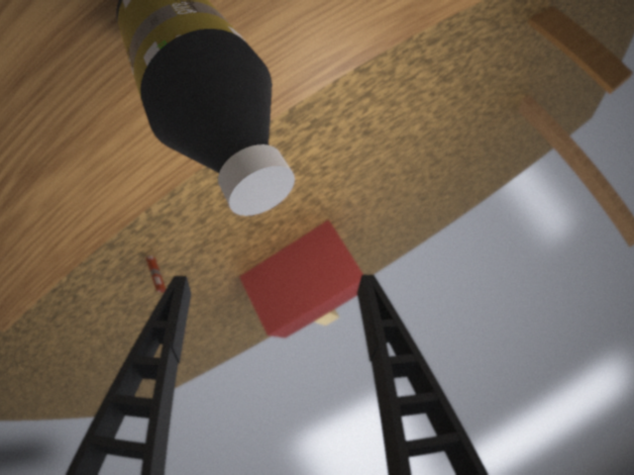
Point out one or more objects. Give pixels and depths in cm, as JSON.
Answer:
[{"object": "bottle", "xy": [206, 96], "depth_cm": 14.5}]

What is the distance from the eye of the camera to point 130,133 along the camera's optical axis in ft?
1.050

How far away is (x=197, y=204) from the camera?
5.735ft

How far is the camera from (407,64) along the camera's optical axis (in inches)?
65.05

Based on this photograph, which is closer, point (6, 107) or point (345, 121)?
point (6, 107)

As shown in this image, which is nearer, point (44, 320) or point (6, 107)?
point (6, 107)

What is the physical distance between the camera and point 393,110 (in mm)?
1923

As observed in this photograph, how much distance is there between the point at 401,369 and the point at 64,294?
86.78 inches

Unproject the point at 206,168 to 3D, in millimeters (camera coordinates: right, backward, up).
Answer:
(-497, -1574, 314)

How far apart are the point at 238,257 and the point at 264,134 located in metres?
2.343

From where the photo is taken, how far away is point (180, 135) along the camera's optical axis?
0.153 m

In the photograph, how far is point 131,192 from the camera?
1.267ft

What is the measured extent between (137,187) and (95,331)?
244.5cm

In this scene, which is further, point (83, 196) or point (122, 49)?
point (83, 196)

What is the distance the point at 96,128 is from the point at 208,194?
147.9 centimetres

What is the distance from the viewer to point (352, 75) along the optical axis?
5.062ft

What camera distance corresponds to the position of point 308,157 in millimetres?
1907

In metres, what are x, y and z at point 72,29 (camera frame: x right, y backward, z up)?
(-0.185, -0.204, 0.164)
